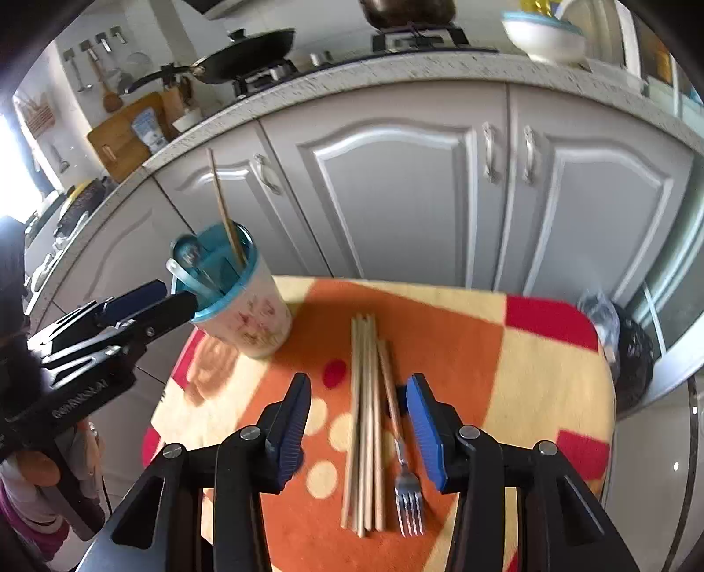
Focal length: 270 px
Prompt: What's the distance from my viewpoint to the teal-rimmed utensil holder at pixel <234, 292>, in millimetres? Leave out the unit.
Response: 243

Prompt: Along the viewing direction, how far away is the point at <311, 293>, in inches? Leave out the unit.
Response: 14.8

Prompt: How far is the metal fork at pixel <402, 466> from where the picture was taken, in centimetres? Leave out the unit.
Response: 21.9

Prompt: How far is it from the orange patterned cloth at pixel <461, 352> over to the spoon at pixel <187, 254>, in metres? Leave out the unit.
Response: 0.333

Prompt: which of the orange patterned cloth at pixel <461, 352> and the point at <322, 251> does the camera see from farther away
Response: point at <322, 251>

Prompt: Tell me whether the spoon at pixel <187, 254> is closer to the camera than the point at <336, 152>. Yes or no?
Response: Yes

